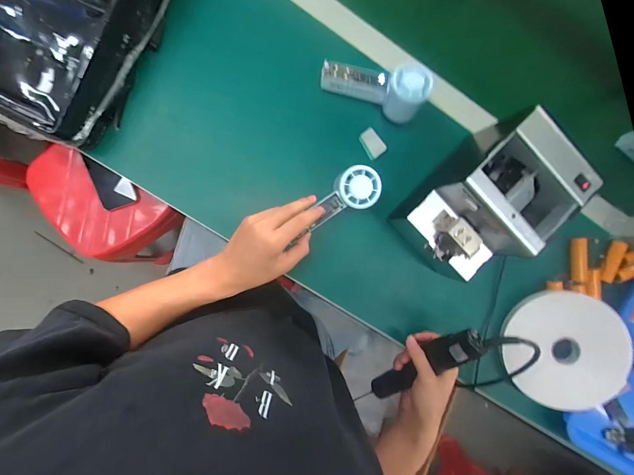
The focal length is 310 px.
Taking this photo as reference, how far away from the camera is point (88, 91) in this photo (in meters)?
0.369

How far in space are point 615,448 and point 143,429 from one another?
0.765 meters

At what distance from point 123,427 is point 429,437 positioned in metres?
0.400

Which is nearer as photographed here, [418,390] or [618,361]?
[418,390]

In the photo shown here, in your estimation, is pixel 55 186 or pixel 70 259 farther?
pixel 70 259

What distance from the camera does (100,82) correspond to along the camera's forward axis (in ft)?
1.239

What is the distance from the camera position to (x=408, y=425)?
0.445 m

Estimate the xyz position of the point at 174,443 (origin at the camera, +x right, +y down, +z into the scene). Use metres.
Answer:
(-0.088, 0.126, 0.188)

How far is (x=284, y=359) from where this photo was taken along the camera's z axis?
0.354 metres

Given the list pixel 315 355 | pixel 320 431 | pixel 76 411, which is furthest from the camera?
pixel 315 355

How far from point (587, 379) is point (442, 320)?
0.420 meters

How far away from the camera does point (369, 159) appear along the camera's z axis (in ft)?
1.553

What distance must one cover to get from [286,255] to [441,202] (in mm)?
220

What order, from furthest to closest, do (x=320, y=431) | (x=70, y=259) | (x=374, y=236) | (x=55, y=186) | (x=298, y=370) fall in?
(x=70, y=259) → (x=55, y=186) → (x=374, y=236) → (x=298, y=370) → (x=320, y=431)

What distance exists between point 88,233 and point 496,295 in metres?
0.850

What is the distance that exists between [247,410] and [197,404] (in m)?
0.041

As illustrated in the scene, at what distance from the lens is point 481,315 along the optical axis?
1.649 feet

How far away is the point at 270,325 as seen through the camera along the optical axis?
0.428m

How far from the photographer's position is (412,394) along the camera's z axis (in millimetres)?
440

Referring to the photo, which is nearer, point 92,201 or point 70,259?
point 92,201

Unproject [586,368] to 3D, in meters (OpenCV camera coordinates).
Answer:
(0.540, 0.262, 0.614)

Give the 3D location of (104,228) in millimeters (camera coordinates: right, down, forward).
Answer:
(-490, -21, 707)

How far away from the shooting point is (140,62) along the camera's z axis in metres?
0.417
